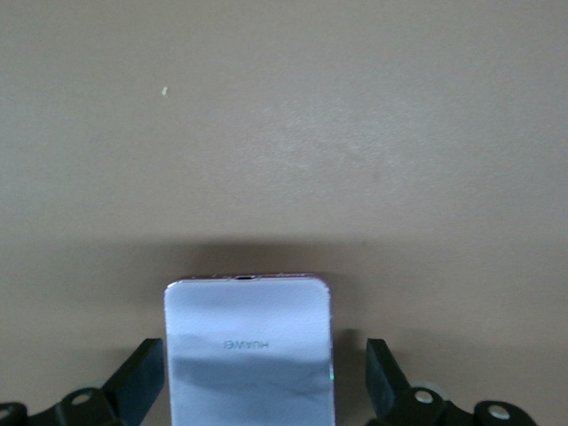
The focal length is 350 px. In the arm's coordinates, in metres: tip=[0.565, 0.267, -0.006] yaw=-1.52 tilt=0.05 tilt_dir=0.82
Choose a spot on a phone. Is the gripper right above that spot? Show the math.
Phone: pixel (249, 341)
Spot straight below the gripper: (265, 346)
Offset right in the image ≈ -0.006 m
Offset up in the image ≈ 0.008 m
Image right, in the arm's axes = (cos(yaw), sin(yaw)) = (cos(-1.52), sin(-1.52)) = (0.051, -0.999)
Image up, in the arm's axes = (-sin(yaw), cos(yaw)) = (0.999, 0.051)
Move = offset right * image right + offset up * image up = -0.006 * (0.051, -0.999) + 0.008 * (0.999, 0.051) = (0.008, 0.006) m
New position = tip + move = (0.565, 0.267) + (0.008, 0.006) = (0.573, 0.273) m
Distance to move = sqrt(0.008^2 + 0.006^2) = 0.010 m
Lined up (within 0.02 m)? 0.010 < 0.02, so yes
